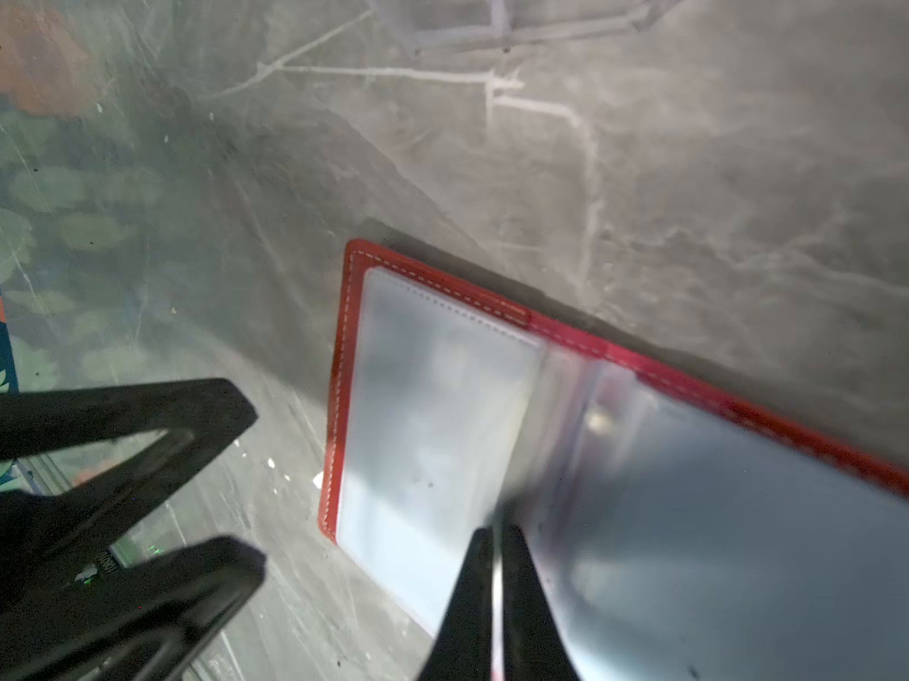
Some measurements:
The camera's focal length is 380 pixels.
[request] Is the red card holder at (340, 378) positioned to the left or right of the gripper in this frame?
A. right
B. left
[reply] B. left
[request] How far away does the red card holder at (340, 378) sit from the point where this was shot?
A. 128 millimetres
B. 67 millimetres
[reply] A. 128 millimetres
